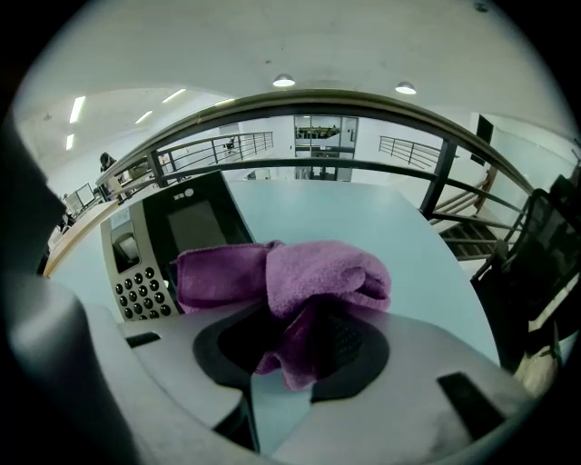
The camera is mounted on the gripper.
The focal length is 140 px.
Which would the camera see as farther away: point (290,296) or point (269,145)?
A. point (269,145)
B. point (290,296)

A

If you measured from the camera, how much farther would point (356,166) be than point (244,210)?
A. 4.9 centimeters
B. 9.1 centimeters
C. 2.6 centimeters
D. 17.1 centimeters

D

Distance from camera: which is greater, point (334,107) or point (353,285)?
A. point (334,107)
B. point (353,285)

A

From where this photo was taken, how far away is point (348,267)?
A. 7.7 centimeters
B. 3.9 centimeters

A

